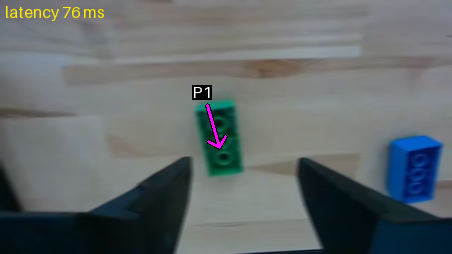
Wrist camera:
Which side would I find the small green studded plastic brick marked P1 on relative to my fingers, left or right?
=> left
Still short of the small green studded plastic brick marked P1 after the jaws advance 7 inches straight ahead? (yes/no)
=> no
